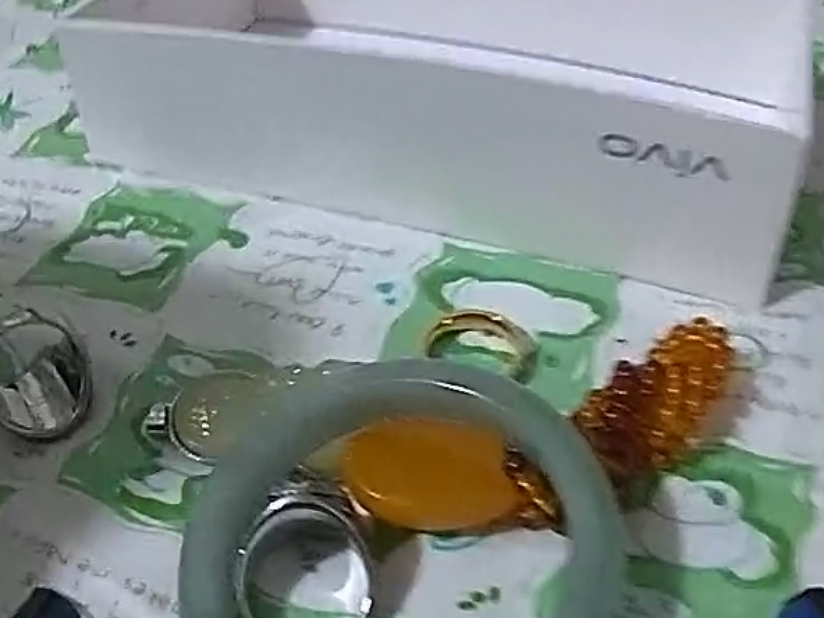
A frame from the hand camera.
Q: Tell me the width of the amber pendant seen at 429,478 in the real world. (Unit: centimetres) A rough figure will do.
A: roughly 2 cm
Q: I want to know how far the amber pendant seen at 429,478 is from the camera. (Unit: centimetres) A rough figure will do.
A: roughly 14 cm
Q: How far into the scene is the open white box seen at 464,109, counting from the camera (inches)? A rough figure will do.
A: roughly 7 in
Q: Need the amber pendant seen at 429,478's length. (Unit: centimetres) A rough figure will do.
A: roughly 3 cm
